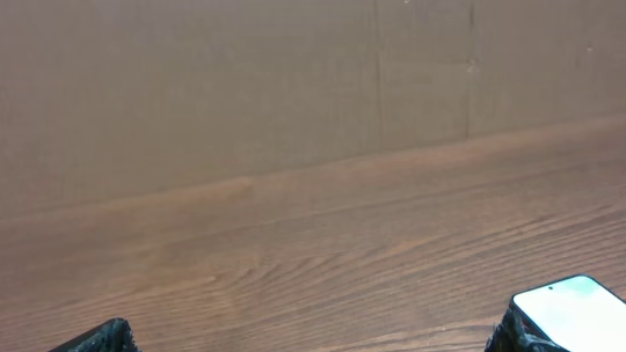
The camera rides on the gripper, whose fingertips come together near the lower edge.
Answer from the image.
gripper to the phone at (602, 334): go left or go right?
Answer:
right
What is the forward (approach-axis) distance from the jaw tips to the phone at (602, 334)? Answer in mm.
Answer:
130 millimetres
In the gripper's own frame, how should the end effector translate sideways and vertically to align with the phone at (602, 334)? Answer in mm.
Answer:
204 millimetres to the right, 127 millimetres down
